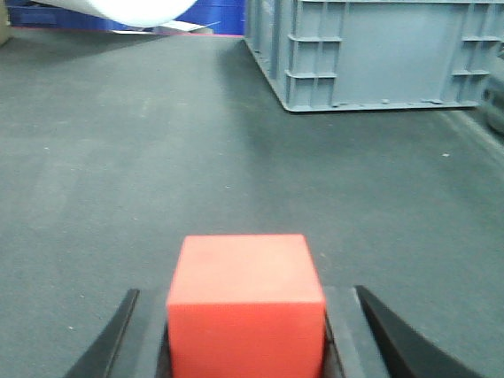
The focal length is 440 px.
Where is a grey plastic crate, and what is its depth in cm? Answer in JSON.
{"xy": [383, 53], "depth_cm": 81.6}
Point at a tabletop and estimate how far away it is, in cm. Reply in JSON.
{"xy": [91, 177], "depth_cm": 64.4}
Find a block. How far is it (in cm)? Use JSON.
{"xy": [246, 327], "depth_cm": 9.5}
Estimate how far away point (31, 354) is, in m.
0.384
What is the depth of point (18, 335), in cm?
40.1
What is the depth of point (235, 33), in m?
1.624
